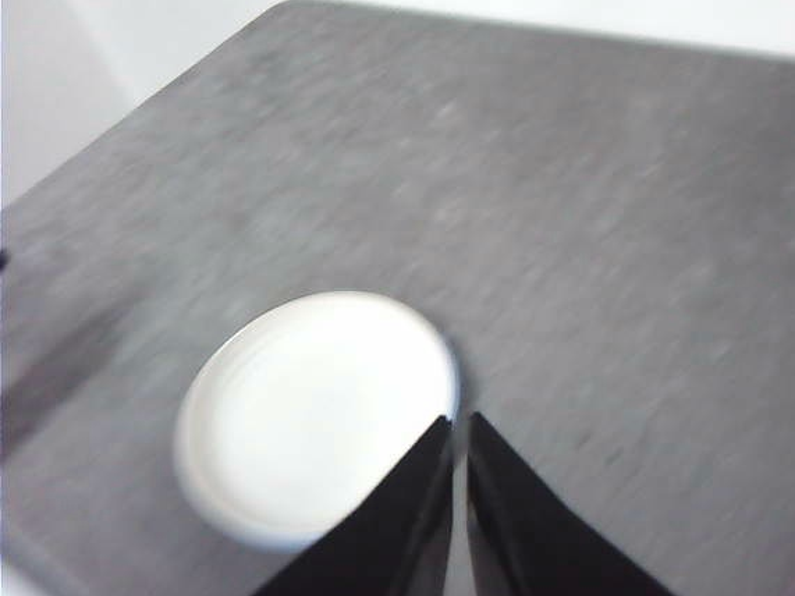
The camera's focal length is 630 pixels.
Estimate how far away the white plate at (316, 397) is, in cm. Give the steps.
Real span ≈ 22.6 cm
Edges: (197, 511), (414, 310)
Span in pixels = √((414 - 197)² + (511 - 310)²) = 296 px
Distance = focal length · real span / span in pixels = 630 · 22.6 / 296 = 48.1 cm
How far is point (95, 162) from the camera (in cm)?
79.4
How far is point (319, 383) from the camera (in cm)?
51.5
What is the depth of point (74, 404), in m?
0.549
